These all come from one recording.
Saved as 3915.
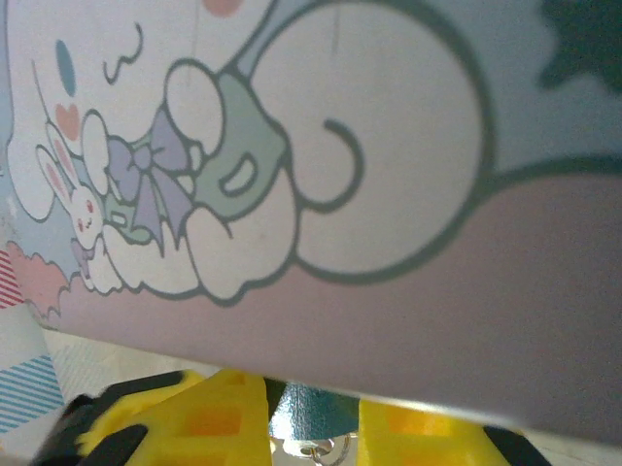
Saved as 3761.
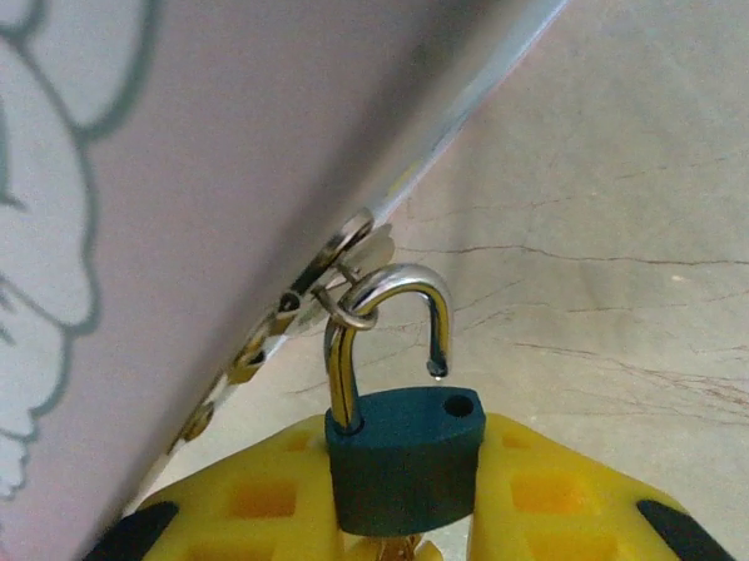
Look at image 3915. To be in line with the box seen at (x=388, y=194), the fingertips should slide 0.3 inches right.
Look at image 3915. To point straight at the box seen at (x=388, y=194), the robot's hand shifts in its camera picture up.
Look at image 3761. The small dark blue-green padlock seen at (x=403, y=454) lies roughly 0.8 inches from the fingertips.
